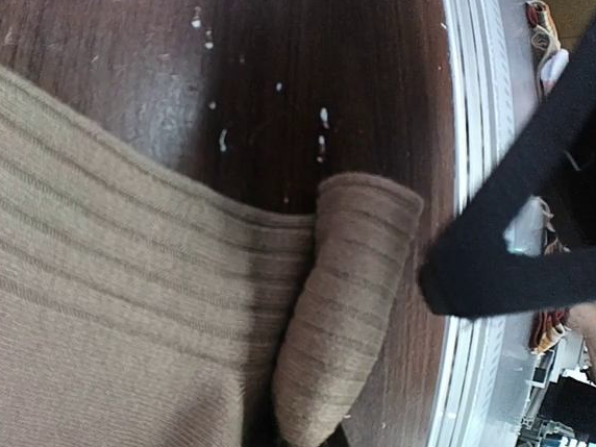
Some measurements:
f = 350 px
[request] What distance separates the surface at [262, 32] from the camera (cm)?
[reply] Somewhere near 8.3 centimetres.
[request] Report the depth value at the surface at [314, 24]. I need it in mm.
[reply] It's 96 millimetres away.
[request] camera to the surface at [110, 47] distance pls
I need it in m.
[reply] Estimated at 0.058 metres.
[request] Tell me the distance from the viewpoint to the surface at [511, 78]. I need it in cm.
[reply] 25.7 centimetres from the camera.
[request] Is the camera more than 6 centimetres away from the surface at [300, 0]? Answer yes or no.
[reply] yes
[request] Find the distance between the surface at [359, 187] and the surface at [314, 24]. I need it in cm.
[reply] ~5.7 centimetres
